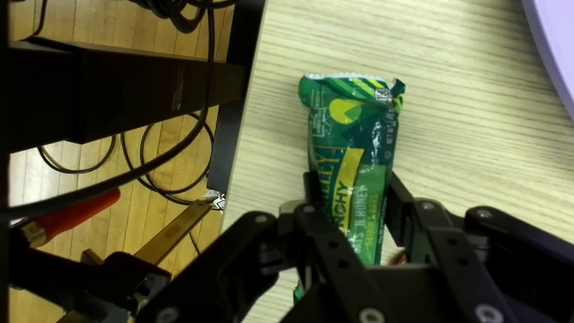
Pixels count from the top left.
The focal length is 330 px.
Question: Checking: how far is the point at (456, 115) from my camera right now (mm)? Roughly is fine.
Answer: 176

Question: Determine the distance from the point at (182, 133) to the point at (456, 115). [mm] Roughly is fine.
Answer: 899

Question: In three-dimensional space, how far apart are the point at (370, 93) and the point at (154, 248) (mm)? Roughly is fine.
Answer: 196

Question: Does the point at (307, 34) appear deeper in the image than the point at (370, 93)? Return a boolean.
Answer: True

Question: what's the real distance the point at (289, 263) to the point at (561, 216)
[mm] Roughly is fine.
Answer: 165

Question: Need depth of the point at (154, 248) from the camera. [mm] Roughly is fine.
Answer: 244

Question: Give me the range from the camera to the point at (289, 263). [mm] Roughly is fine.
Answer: 122

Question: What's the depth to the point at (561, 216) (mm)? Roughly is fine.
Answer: 184

